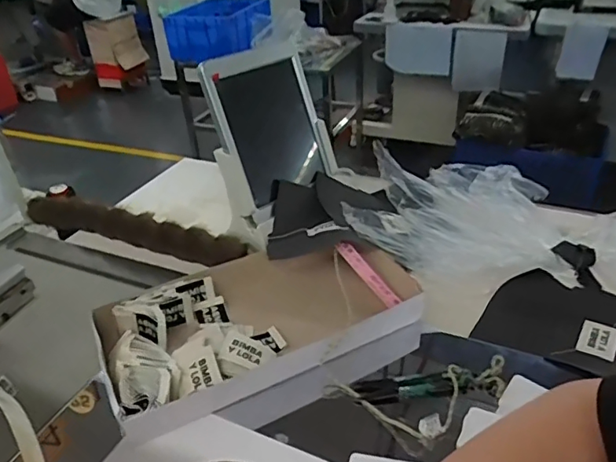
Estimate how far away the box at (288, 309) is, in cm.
55.2
